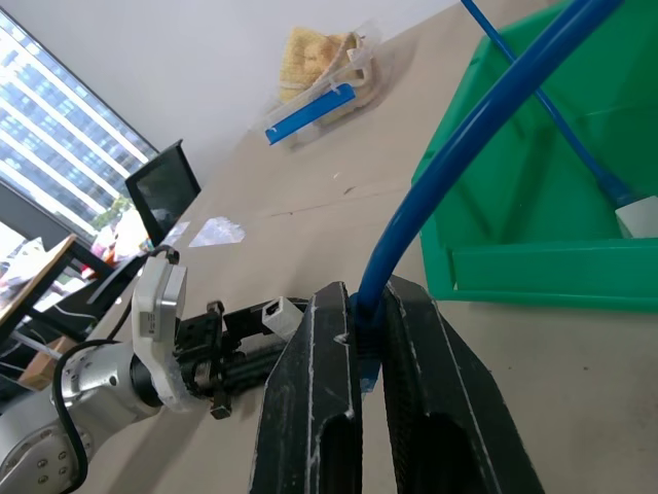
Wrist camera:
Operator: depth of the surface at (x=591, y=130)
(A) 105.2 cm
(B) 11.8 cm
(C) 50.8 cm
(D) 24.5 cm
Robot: D
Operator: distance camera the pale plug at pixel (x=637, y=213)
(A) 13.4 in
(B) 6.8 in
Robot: B
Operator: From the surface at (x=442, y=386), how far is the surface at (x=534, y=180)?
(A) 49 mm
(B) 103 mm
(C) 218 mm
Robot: C
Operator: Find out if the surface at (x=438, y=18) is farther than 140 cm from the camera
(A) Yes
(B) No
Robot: B
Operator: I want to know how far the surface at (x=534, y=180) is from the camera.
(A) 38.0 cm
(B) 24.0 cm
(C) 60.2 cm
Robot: B
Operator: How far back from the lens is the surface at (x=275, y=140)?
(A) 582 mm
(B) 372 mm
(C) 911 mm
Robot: A
